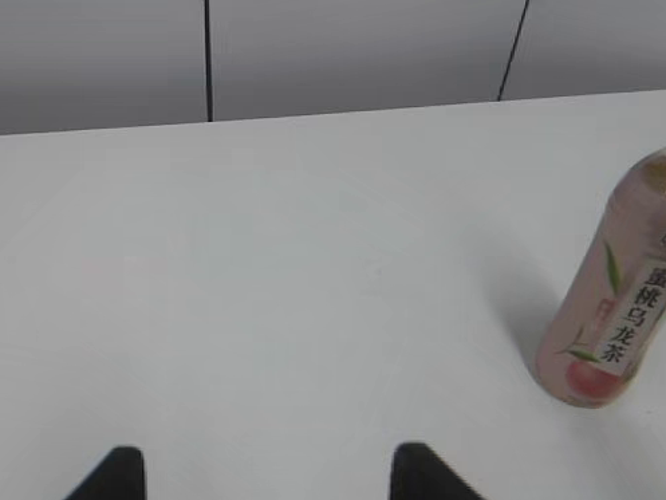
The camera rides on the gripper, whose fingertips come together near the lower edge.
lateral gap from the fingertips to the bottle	8.4in right
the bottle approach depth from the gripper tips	11.3in
